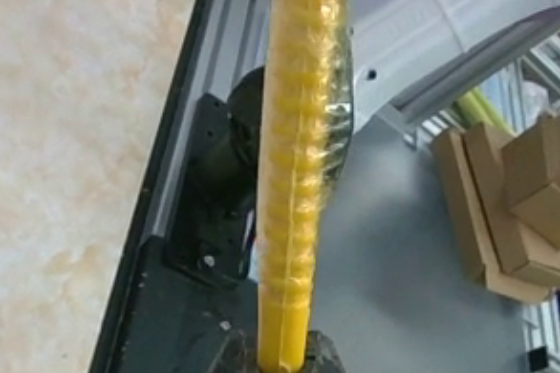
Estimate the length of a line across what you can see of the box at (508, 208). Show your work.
Actual span ≈ 22.1 cm
Opposite edges: (465, 135), (556, 287)
Span in the image = sqrt((556 - 465)^2 + (287 - 135)^2) = 177 px
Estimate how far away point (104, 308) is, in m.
0.536
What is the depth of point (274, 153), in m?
0.107
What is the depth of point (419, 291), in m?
0.805
